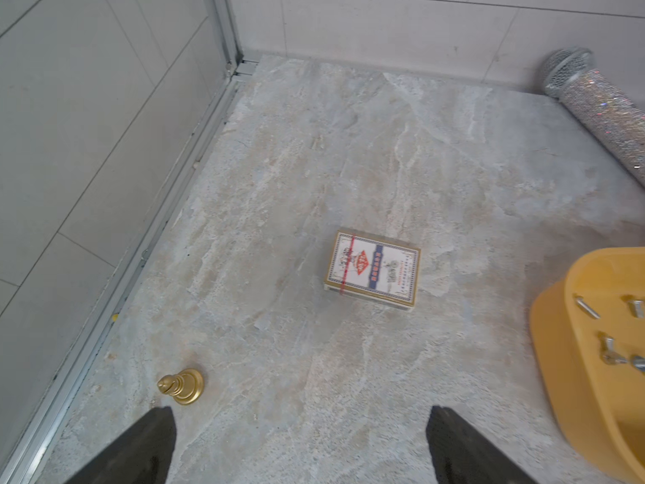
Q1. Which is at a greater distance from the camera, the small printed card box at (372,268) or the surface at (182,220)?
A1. the surface at (182,220)

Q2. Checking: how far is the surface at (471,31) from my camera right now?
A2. around 394 mm

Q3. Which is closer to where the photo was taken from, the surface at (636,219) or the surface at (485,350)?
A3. the surface at (485,350)

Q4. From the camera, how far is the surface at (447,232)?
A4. around 316 mm

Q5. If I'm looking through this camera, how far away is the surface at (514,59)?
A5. around 405 mm

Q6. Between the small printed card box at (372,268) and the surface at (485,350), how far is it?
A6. around 122 mm

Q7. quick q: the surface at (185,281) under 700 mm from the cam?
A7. yep

